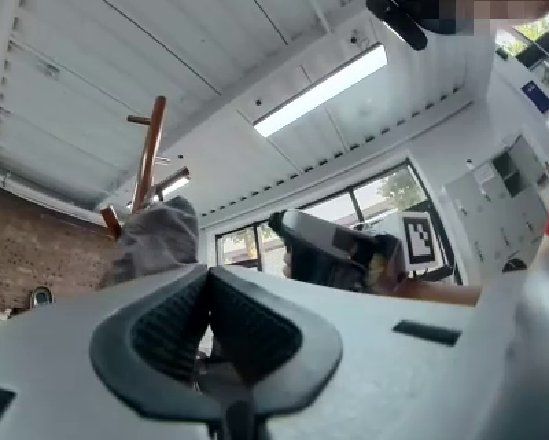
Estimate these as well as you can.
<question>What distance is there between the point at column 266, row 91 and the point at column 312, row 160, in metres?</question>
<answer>~1.38 meters.</answer>
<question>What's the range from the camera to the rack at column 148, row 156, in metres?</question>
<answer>~0.35 meters.</answer>
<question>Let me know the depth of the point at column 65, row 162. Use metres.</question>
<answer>~1.75 meters.</answer>
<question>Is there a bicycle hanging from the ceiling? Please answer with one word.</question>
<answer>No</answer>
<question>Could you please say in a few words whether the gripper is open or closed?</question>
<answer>It looks closed at the tips.</answer>
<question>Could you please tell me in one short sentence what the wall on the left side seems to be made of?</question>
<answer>It seems to be made of brick.</answer>
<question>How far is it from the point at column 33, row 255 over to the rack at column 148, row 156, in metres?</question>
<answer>~3.56 meters.</answer>
